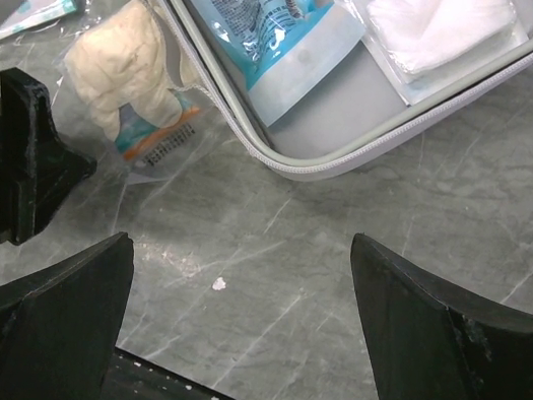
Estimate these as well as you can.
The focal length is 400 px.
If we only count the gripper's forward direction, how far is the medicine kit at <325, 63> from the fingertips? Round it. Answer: 14 centimeters.
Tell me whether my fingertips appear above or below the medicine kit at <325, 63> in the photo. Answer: Below.
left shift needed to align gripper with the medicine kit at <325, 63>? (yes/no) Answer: No.
